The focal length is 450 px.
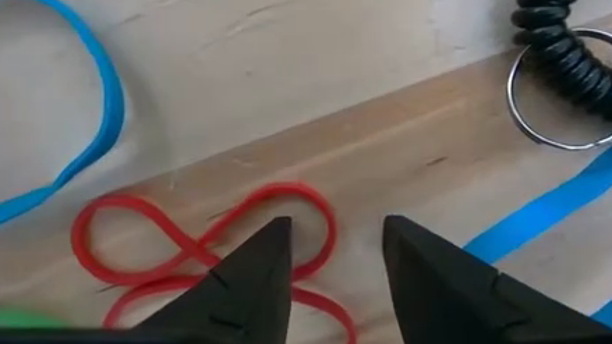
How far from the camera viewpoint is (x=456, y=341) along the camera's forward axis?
73 millimetres

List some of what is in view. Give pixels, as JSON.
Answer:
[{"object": "red twisted band", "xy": [207, 268]}, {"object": "silver ring", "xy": [579, 98]}]

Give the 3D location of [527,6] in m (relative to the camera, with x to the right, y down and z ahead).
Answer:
(0.040, -0.030, 0.081)

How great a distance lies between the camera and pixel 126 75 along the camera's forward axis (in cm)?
9.6

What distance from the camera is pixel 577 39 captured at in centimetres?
8.3

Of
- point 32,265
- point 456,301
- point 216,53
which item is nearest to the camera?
point 456,301

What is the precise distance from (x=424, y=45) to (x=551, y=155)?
37mm

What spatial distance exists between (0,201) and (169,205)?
1.66 inches

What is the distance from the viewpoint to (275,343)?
0.08m

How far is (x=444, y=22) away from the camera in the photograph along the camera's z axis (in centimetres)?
8.8

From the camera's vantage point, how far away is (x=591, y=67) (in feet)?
0.27

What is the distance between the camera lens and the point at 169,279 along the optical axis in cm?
11.5

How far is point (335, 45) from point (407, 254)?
0.147 ft

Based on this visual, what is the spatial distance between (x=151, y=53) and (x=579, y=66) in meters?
0.08

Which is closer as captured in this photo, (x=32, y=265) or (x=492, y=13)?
(x=492, y=13)

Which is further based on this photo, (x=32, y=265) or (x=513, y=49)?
(x=32, y=265)

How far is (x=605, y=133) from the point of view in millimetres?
94

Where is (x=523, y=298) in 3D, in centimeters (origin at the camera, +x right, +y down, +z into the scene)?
(3.2, 1.9, 6.7)
